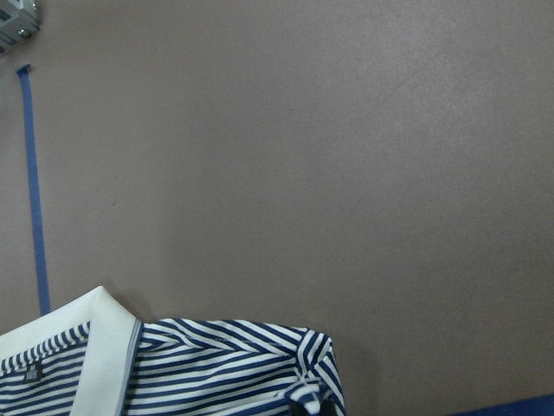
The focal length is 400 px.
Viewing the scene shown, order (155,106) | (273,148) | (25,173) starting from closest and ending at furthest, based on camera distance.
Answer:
(273,148)
(155,106)
(25,173)

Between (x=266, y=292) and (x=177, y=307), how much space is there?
0.063 metres

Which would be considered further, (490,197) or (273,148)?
(273,148)

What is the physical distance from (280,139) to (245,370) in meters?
0.146

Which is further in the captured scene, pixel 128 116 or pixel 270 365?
pixel 128 116

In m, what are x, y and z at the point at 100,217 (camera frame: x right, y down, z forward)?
(-0.134, 0.008, 0.303)

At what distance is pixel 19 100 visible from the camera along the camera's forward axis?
36.0 cm

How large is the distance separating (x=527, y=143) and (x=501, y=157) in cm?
1.5

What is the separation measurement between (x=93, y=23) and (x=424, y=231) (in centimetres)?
32.6

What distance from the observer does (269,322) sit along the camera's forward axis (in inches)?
9.59

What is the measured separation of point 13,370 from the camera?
0.945 ft

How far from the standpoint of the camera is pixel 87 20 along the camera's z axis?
35.3 cm

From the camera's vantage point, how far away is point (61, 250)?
12.13 inches

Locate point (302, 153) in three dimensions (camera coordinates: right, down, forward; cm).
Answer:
(1.6, -3.4, 26.1)

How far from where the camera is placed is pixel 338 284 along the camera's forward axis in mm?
236

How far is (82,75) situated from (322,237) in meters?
0.252

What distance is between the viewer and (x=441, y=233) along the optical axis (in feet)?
0.735

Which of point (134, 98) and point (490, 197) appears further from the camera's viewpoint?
point (134, 98)

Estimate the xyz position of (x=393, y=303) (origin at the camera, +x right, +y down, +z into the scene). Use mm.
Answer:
(65, 54, 224)

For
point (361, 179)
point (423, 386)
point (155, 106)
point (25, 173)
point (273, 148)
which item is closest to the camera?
point (423, 386)

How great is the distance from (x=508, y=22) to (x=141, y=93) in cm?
25.8

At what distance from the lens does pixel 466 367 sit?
20.6 centimetres

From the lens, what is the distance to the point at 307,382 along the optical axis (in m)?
0.211
